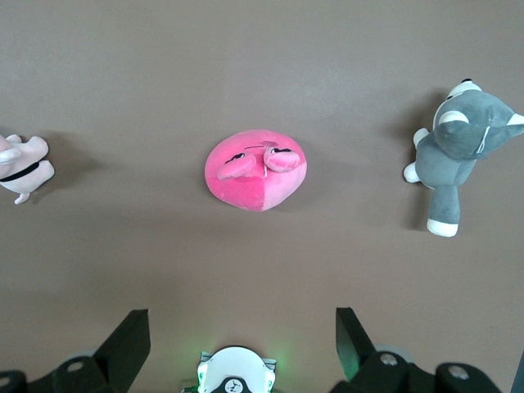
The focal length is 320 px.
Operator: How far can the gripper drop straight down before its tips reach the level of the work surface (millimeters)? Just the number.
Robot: 522
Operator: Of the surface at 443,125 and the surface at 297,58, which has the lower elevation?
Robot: surface at 297,58
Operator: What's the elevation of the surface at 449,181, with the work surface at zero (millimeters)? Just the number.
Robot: 86
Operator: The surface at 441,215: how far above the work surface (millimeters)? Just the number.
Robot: 94
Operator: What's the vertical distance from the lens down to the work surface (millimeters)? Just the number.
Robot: 669
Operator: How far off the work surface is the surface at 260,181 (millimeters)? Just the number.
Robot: 145
